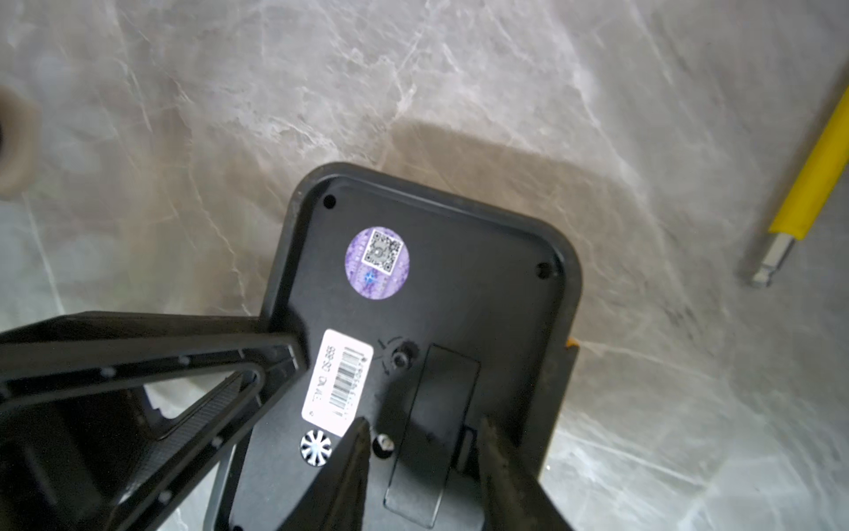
estimated width of the round purple sticker ... 1.0 inches
